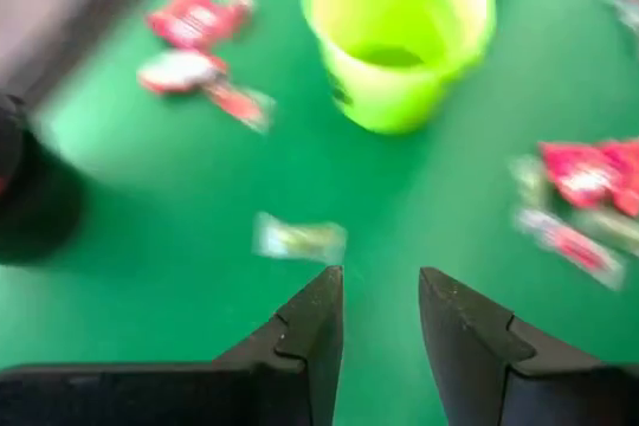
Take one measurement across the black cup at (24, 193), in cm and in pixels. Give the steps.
Physical size ≈ 13.1 cm
Opposite edges: (24, 111), (24, 262)
Size in the image = 262 - 111 = 151 px
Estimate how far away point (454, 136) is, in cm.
40.0
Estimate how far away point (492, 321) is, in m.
0.072
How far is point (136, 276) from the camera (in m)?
0.353
